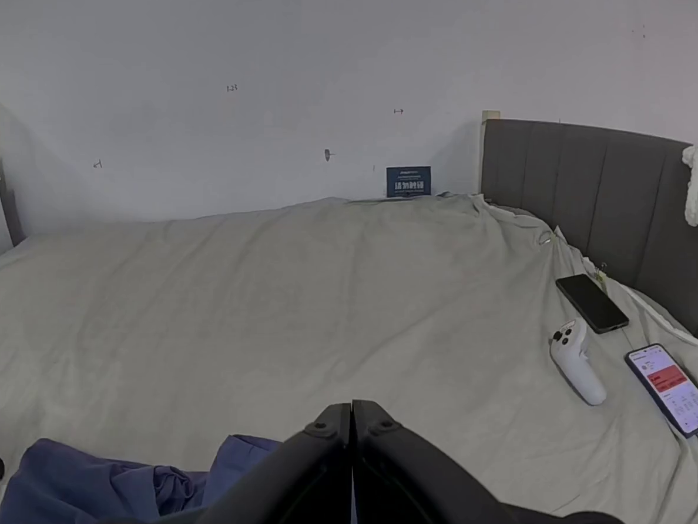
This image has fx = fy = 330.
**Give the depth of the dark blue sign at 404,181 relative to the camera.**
127.0 cm.

